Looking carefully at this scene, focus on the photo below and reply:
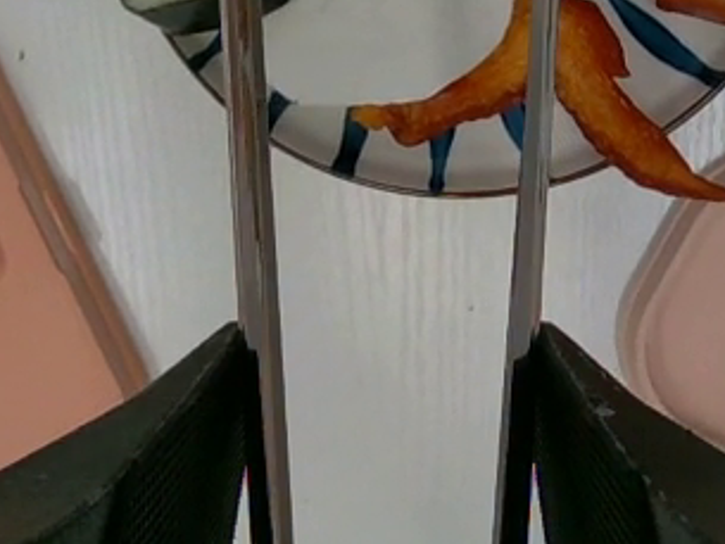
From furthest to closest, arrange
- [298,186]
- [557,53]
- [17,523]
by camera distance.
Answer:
[298,186]
[557,53]
[17,523]

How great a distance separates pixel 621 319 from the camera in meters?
0.287

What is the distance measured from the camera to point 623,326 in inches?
11.29

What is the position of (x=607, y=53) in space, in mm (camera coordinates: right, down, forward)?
(65, -58, 240)

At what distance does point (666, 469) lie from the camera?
0.289 ft

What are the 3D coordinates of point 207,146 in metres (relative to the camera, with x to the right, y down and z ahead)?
(-0.049, -0.041, 0.300)

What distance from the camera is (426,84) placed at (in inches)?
9.70

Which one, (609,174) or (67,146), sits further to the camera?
(67,146)

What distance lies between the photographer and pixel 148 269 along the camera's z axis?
12.46 inches

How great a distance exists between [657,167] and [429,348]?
0.101 meters

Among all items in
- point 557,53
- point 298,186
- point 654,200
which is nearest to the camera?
point 557,53

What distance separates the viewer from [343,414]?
31.7 cm

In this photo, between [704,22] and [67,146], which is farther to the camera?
[67,146]

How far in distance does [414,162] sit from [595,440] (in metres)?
0.186

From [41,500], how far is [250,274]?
22.7 cm

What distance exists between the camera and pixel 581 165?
0.261 m

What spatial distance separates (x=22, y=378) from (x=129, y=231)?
65 millimetres

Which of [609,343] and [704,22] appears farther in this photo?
[609,343]

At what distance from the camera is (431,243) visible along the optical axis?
0.294 meters

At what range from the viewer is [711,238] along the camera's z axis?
0.272m

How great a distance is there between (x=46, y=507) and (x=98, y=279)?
250mm

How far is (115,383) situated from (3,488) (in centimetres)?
24.4

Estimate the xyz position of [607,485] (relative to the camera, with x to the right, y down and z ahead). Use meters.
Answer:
(0.023, 0.020, 0.088)
